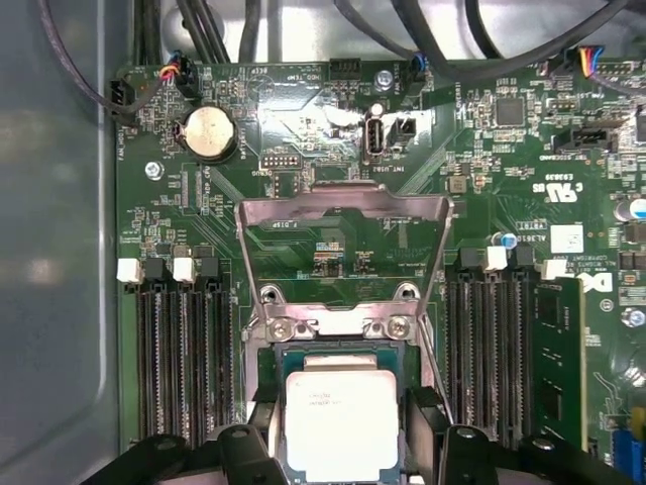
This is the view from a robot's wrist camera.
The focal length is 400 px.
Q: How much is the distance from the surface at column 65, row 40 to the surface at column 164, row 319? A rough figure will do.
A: 0.11 m
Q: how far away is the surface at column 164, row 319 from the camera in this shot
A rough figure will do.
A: 0.16 m
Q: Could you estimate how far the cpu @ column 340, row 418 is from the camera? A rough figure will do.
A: 0.16 m
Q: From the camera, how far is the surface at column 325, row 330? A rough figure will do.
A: 0.16 m
